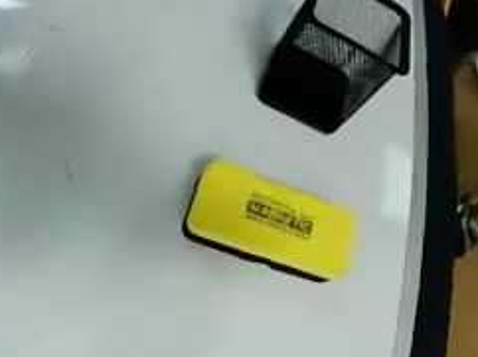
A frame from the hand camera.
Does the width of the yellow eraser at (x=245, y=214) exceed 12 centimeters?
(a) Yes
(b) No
b

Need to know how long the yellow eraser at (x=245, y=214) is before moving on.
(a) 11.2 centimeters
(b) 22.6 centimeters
a

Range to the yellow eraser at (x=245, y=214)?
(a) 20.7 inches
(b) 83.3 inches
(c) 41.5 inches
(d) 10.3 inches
d

